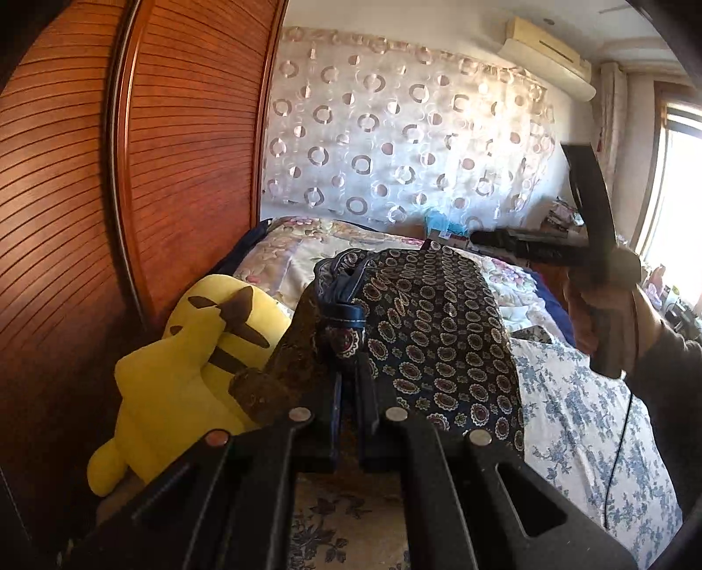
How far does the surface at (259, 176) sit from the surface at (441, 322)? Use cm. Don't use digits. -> One hundred five centimetres
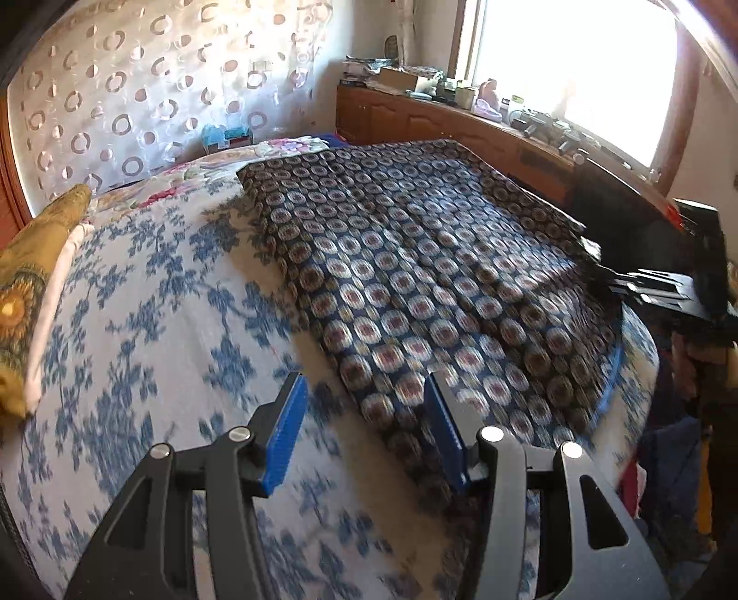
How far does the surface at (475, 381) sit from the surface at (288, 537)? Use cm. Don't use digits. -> Twelve centimetres
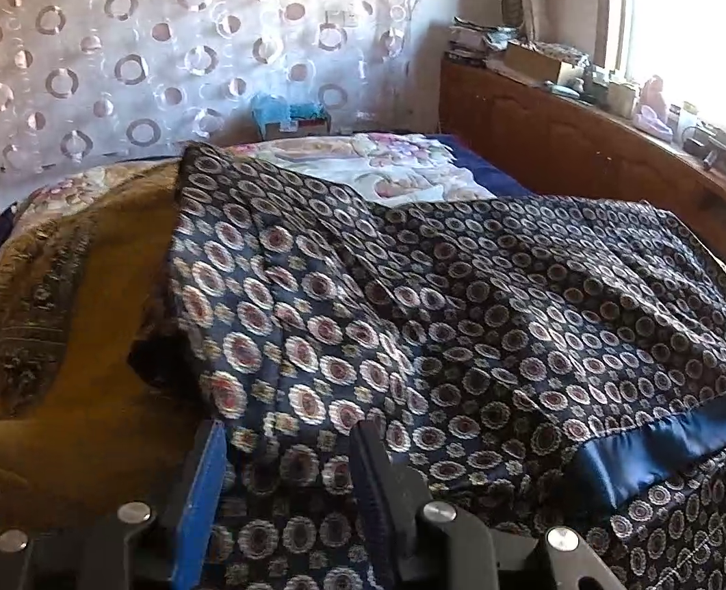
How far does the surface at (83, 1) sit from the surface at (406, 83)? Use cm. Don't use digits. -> One hundred sixty-one centimetres
